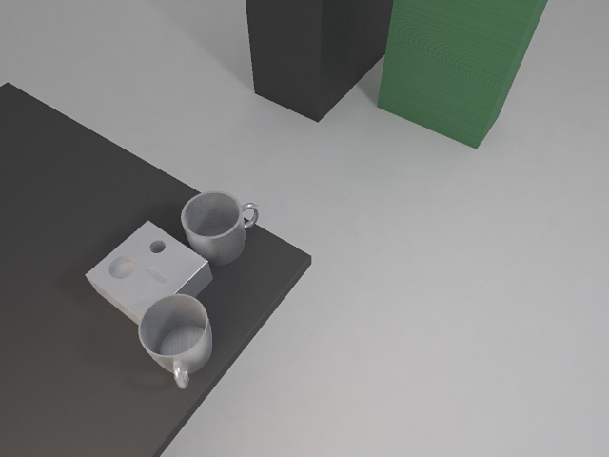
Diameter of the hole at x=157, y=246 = 25 millimeters
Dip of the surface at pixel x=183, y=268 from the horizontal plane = 0°
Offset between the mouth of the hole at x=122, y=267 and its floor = 19 millimeters
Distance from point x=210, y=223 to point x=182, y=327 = 195 millimeters
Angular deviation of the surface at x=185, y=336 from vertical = 90°
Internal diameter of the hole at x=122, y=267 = 41 millimeters
